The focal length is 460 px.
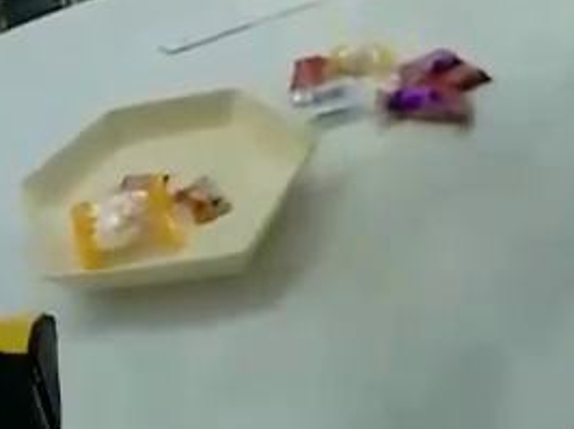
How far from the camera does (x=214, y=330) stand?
23.9 centimetres

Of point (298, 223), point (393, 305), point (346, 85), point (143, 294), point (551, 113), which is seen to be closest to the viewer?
point (393, 305)

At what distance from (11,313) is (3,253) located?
0.066m

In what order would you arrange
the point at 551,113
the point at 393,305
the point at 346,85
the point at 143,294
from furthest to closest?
the point at 346,85
the point at 551,113
the point at 143,294
the point at 393,305

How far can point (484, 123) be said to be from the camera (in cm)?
35.4

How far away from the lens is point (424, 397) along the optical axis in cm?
19.4

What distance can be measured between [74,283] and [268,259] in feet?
0.383

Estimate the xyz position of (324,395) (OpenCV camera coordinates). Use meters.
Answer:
(0.016, 0.086, 0.203)

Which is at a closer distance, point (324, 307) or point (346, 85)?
point (324, 307)

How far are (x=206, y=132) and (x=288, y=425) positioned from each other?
0.262 metres

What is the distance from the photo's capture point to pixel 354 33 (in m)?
0.550

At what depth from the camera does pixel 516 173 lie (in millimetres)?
301

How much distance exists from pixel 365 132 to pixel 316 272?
154 millimetres

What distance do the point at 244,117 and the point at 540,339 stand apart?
0.277 metres

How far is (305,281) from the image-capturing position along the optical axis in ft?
0.848

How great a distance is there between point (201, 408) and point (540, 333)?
17.2 cm

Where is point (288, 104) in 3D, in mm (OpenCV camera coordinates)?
(1, -103, 419)

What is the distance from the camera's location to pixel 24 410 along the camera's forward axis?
0.237 ft

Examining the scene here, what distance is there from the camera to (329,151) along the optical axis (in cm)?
35.3

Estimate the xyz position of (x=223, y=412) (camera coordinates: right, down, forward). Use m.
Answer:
(-0.031, 0.095, 0.202)

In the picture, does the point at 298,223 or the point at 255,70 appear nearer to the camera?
the point at 298,223

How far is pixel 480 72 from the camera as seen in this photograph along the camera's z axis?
1.323 ft

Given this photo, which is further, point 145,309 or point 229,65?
point 229,65
